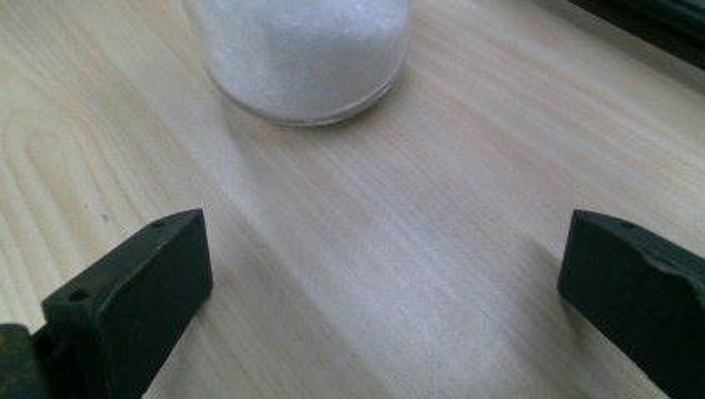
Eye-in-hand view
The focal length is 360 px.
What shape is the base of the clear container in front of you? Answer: The base of the container is round.
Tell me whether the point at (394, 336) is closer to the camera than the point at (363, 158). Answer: yes
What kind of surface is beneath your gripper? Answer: It is a light-coloured surface with a wood grain.
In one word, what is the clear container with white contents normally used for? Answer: Storage
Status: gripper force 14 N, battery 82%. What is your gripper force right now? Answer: 14 N
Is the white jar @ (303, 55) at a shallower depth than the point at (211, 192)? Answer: yes
